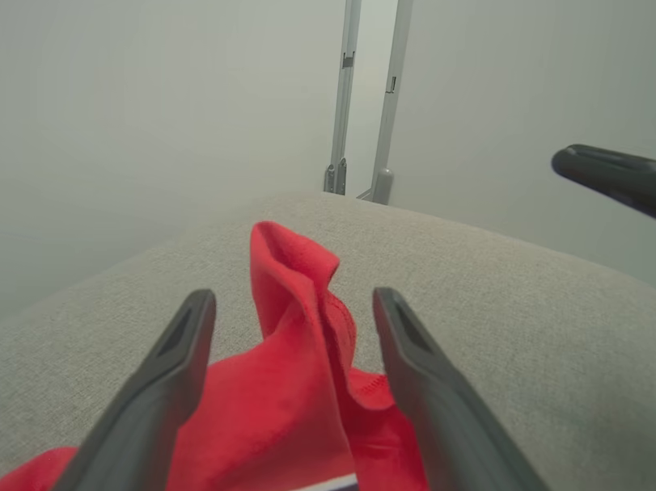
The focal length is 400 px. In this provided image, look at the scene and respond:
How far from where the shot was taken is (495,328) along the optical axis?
1.100 feet

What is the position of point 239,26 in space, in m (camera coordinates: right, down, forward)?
(-0.157, -0.388, 0.713)

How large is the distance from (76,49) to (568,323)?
642mm

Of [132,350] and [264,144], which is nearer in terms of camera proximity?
[132,350]

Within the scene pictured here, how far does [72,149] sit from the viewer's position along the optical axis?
20.98 inches

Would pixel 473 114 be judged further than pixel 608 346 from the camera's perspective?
Yes

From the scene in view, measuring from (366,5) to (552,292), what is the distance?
0.844m

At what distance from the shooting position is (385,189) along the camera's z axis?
1051mm

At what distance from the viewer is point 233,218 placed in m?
0.501

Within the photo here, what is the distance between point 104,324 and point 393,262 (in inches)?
10.88

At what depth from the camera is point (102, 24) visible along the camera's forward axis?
520 mm

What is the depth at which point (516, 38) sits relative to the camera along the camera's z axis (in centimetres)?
79.3

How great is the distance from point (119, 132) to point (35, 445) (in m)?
0.516

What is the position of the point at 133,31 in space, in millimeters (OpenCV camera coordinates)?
(-276, -305, 559)

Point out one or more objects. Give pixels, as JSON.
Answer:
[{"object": "garment", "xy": [285, 416]}]

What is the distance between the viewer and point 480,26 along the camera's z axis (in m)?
0.813

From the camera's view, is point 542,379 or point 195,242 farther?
point 195,242

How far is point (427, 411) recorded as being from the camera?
7.3 cm
